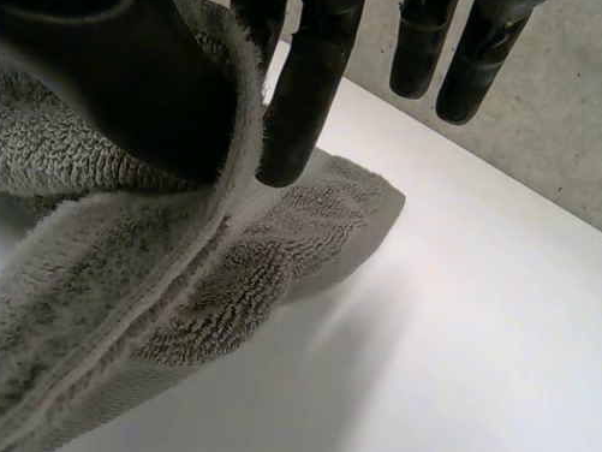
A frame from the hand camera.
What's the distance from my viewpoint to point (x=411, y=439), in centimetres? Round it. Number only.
26

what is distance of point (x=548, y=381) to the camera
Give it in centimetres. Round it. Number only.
34

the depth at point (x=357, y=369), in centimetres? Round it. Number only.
28

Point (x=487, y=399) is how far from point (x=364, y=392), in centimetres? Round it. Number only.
9

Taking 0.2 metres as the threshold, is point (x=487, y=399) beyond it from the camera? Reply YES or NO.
YES.

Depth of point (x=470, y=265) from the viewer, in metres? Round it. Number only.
0.42

